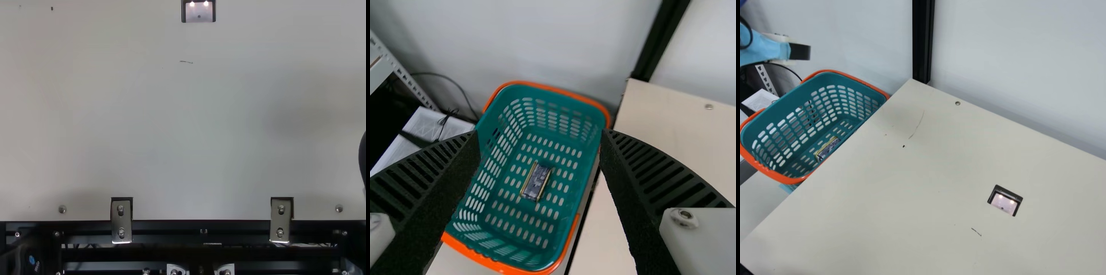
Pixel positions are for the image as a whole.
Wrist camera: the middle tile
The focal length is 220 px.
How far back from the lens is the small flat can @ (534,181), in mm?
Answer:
I'd estimate 584mm.
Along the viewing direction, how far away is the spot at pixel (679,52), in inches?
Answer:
Roughly 18.5in.
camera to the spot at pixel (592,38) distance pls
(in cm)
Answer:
Around 51.9cm.
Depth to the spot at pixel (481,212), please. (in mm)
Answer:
It's 585mm away.
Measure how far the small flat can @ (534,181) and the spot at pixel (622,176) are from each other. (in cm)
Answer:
Looks like 50.1cm.
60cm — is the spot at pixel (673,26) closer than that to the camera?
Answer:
yep
